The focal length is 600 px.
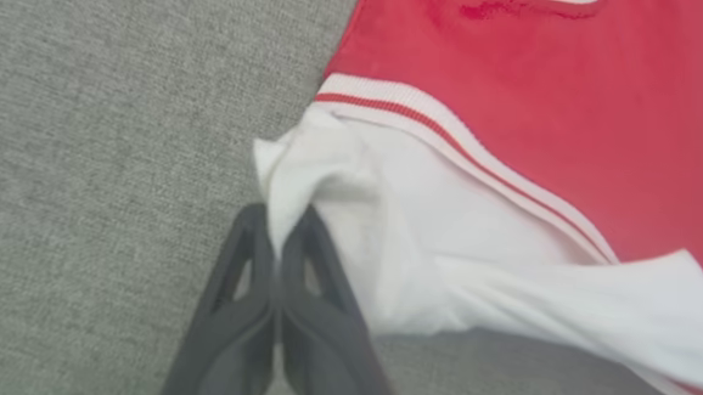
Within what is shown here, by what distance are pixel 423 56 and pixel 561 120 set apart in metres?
0.053

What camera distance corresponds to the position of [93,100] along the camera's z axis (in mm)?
148

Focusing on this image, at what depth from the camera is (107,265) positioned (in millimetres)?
141

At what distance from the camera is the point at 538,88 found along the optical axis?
0.207 metres

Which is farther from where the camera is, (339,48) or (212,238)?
(339,48)

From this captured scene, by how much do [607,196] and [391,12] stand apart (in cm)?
9.0

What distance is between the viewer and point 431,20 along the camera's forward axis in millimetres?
197

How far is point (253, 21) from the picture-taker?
173mm

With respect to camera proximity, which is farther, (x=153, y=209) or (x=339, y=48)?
(x=339, y=48)

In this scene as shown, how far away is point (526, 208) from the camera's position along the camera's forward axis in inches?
6.92

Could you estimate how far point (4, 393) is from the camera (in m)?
0.127

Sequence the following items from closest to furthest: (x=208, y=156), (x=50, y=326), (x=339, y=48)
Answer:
1. (x=50, y=326)
2. (x=208, y=156)
3. (x=339, y=48)

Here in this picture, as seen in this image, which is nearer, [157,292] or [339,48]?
[157,292]

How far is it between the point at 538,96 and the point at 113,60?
136 millimetres

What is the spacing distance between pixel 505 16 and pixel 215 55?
105 millimetres

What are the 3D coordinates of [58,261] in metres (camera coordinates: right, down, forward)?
(-0.069, 0.015, 0.137)

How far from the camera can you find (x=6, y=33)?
0.474 feet

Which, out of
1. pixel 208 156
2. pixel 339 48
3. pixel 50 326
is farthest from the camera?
pixel 339 48

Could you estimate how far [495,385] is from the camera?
0.174m

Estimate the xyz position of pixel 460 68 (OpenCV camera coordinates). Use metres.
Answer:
(0.035, -0.042, 0.194)

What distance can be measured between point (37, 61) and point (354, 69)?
3.43 inches

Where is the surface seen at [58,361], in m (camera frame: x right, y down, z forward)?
(-0.067, 0.038, 0.133)

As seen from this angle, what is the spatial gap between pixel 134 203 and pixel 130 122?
2.2 cm
